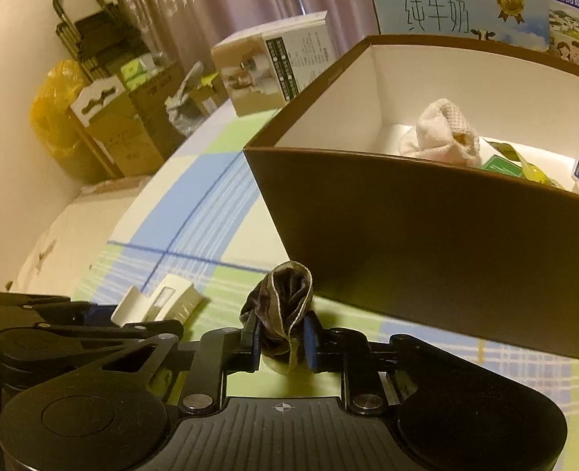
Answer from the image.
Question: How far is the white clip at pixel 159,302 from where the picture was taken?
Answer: Maybe 0.209 m.

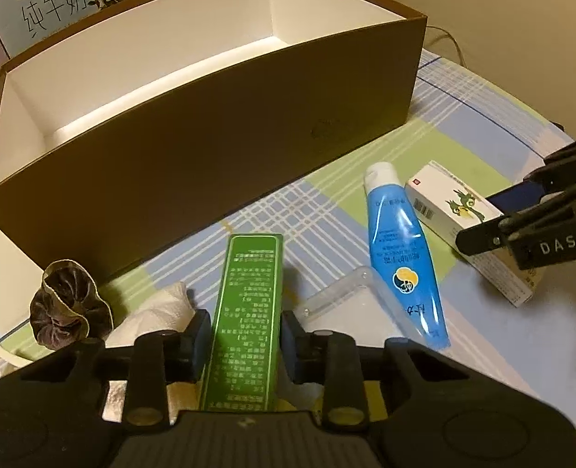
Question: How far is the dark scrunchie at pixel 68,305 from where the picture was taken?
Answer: Maybe 0.180 m.

